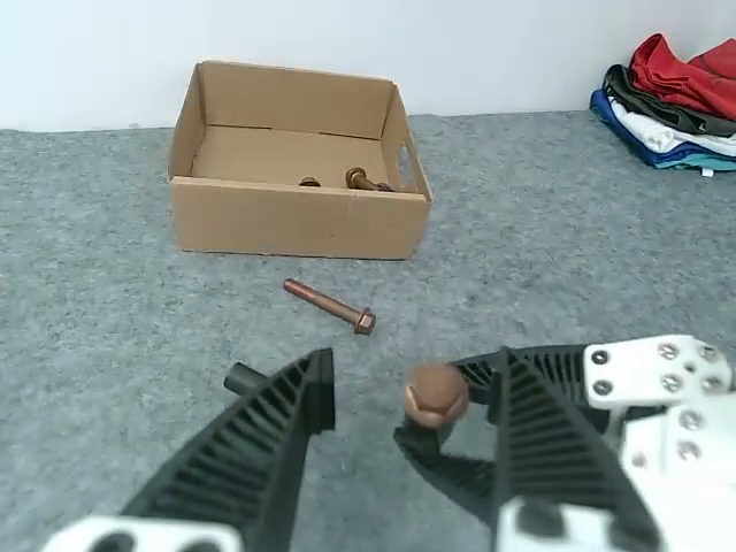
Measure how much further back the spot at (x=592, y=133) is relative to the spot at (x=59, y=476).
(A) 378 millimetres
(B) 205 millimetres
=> A
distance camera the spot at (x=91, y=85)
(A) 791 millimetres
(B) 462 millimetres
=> B
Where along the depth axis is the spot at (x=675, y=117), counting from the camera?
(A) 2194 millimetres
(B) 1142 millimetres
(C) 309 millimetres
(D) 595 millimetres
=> D
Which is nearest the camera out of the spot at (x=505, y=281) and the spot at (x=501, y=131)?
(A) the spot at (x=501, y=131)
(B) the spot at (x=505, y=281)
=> B
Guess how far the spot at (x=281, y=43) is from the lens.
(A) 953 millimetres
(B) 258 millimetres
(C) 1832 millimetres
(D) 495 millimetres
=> D
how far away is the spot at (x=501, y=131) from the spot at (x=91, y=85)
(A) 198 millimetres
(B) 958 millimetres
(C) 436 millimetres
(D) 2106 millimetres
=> C
